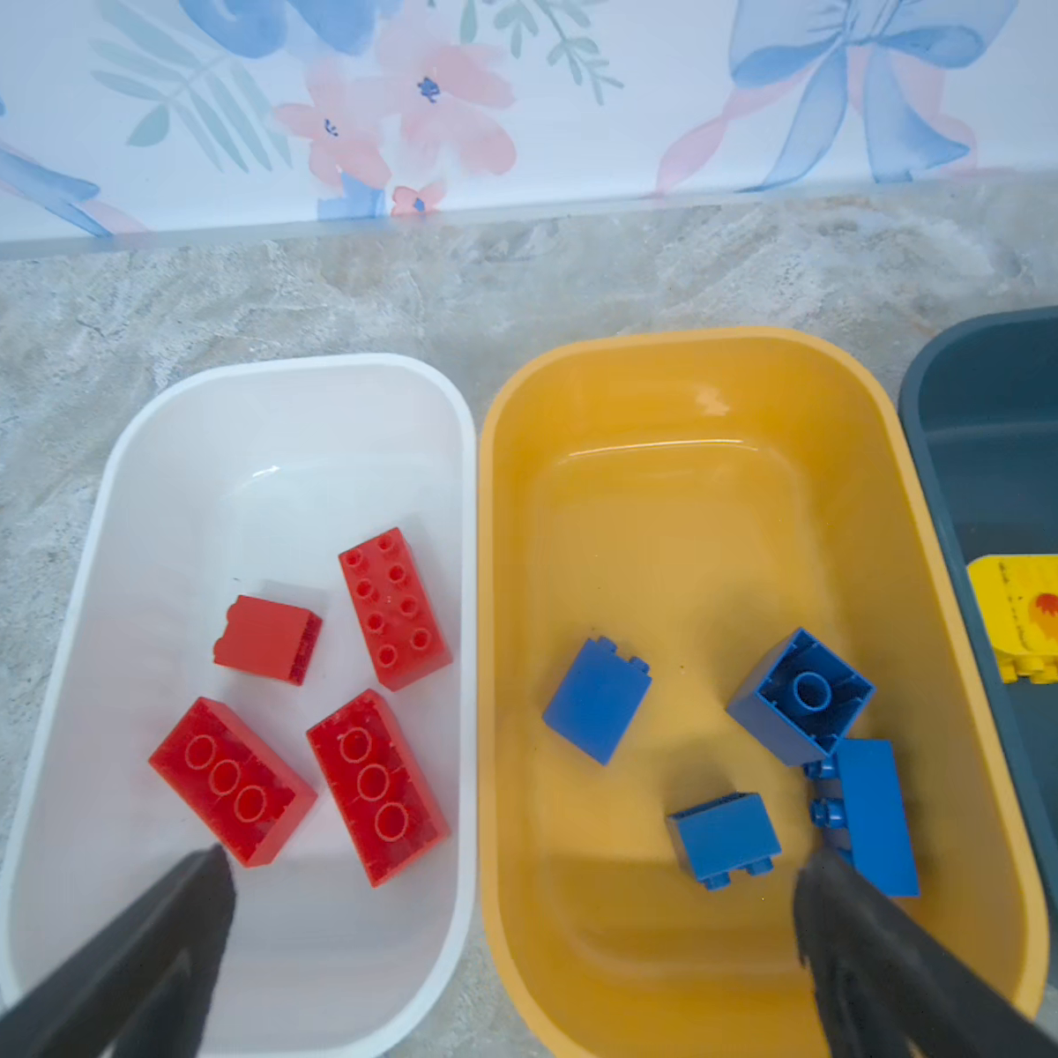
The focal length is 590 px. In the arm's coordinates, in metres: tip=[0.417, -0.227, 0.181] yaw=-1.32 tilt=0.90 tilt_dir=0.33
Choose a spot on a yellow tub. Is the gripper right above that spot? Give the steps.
Yellow tub: pixel (704, 509)
Going straight down, the gripper lands at: (544, 856)
Error right in the picture ≈ 0.083 m
Error up in the picture ≈ 0.141 m
Picture right, in the arm's axes = (cos(yaw), sin(yaw)) = (cos(-1.32), sin(-1.32)) = (0.248, -0.969)
Picture up, in the arm's axes = (-sin(yaw), cos(yaw)) = (0.969, 0.248)
Move = error right · picture right + error up · picture up = 0.083 · (0.248, -0.969) + 0.141 · (0.969, 0.248) = (0.157, -0.045) m
Target = tip + move = (0.417, -0.227) + (0.157, -0.045) = (0.574, -0.272) m
Distance to move = √(0.157² + (-0.045)²) = 0.163 m
Lined up (within 0.02 m)? 0.163 ≥ 0.02, so no
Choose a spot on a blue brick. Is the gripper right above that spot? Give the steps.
Blue brick: pixel (592, 711)
Going straight down, the gripper lands at: (544, 856)
Error right in the picture ≈ 0.021 m
Error up in the picture ≈ 0.050 m
Picture right, in the arm's axes = (cos(yaw), sin(yaw)) = (cos(-1.32), sin(-1.32)) = (0.248, -0.969)
Picture up, in the arm's axes = (-sin(yaw), cos(yaw)) = (0.969, 0.248)
Move = error right · picture right + error up · picture up = 0.021 · (0.248, -0.969) + 0.050 · (0.969, 0.248) = (0.054, -0.008) m
Target = tip + move = (0.417, -0.227) + (0.054, -0.008) = (0.471, -0.235) m
Distance to move = √(0.054² + (-0.008)²) = 0.055 m
Lined up (within 0.02 m)? 0.055 ≥ 0.02, so no
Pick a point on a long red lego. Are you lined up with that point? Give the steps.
Long red lego: pixel (362, 755)
Going straight down, the gripper lands at: (544, 856)
Error right in the picture ≈ -0.074 m
Error up in the picture ≈ 0.037 m
Picture right, in the arm's axes = (cos(yaw), sin(yaw)) = (cos(-1.32), sin(-1.32)) = (0.248, -0.969)
Picture up, in the arm's axes = (-sin(yaw), cos(yaw)) = (0.969, 0.248)
Move = error right · picture right + error up · picture up = -0.074 · (0.248, -0.969) + 0.037 · (0.969, 0.248) = (0.018, 0.081) m
Target = tip + move = (0.417, -0.227) + (0.018, 0.081) = (0.435, -0.146) m
Distance to move = √(0.018² + 0.081²) = 0.083 m
Lined up (within 0.02 m)? 0.083 ≥ 0.02, so no
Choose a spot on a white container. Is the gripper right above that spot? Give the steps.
White container: pixel (269, 465)
Going straight down, the gripper lands at: (544, 856)
Error right in the picture ≈ -0.142 m
Error up in the picture ≈ 0.177 m
Picture right, in the arm's axes = (cos(yaw), sin(yaw)) = (cos(-1.32), sin(-1.32)) = (0.248, -0.969)
Picture up, in the arm's axes = (-sin(yaw), cos(yaw)) = (0.969, 0.248)
Move = error right · picture right + error up · picture up = -0.142 · (0.248, -0.969) + 0.177 · (0.969, 0.248) = (0.136, 0.181) m
Target = tip + move = (0.417, -0.227) + (0.136, 0.181) = (0.553, -0.046) m
Distance to move = √(0.136² + 0.181²) = 0.226 m
Lined up (within 0.02 m)? 0.226 ≥ 0.02, so no
